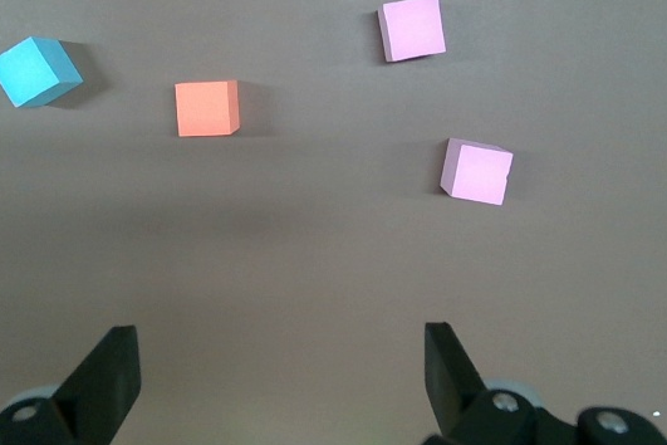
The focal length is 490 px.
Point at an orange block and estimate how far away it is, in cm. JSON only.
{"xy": [207, 109], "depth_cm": 54.5}
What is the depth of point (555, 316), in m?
0.639
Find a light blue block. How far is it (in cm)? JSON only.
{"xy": [34, 72], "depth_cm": 54.5}
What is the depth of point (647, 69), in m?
0.581
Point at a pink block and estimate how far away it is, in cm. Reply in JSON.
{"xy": [476, 166], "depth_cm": 54.9}
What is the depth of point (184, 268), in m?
0.644
